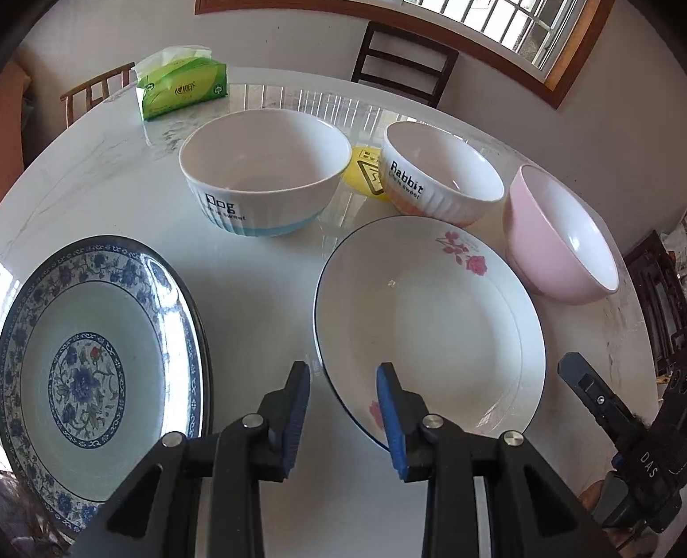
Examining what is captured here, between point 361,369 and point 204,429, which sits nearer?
point 204,429

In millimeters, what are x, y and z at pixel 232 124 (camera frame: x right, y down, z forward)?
(-83, -118, 169)

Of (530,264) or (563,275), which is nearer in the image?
(563,275)

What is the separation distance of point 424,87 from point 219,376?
109.4cm

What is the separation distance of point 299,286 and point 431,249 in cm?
10.0

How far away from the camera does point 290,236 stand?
0.190 metres

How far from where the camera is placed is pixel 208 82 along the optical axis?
0.268 metres

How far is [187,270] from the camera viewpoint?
15.8 cm

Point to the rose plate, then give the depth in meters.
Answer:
(440, 318), 0.181 meters

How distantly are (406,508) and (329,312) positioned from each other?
0.402ft

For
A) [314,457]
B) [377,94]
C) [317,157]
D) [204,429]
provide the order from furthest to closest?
[377,94] → [317,157] → [314,457] → [204,429]

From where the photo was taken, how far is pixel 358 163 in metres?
0.259

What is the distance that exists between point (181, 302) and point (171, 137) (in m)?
0.241

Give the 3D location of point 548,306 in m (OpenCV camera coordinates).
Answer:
(0.211, 0.025, 0.220)

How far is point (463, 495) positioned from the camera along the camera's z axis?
0.044 m

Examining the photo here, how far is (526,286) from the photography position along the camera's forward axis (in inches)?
8.43

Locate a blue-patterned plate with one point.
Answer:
(99,363)

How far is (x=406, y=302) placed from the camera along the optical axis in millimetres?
183

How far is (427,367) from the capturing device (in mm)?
160
